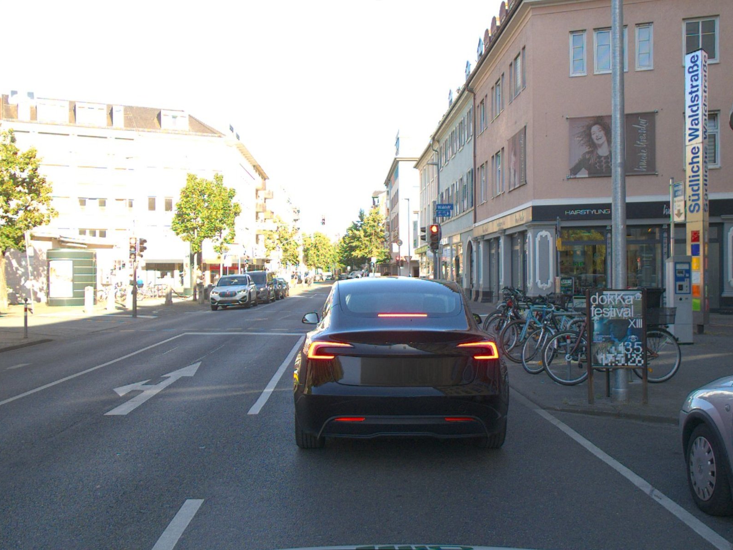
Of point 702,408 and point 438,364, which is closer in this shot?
point 702,408

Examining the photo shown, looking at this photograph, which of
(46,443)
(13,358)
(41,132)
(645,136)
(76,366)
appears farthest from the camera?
(41,132)

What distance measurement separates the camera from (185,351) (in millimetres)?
14850

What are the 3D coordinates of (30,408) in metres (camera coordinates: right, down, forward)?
(-3.91, 1.48, 8.68)

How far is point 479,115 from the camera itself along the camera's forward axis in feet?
127

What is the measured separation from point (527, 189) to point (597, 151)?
2973 millimetres

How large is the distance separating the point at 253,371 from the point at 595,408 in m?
5.54

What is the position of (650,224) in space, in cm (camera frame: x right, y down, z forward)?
(1014, -172, 2623)

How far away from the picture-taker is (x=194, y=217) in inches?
1717

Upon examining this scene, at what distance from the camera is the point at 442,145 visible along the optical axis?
5245 centimetres

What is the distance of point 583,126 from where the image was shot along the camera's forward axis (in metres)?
26.7

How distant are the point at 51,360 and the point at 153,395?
614 cm

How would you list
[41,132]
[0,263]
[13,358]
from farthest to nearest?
[41,132] → [0,263] → [13,358]

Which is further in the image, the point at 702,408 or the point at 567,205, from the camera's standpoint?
the point at 567,205

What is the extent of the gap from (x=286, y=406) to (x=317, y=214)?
56551 mm

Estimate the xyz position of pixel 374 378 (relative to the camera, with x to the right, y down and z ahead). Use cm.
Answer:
(6, 75, 567)

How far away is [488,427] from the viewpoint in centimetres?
584

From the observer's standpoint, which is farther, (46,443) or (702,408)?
(46,443)

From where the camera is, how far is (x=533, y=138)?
27420 mm

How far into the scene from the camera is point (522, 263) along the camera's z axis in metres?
30.2

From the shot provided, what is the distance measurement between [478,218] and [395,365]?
33783 millimetres

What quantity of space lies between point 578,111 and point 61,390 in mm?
21597

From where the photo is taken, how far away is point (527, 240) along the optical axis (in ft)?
91.1
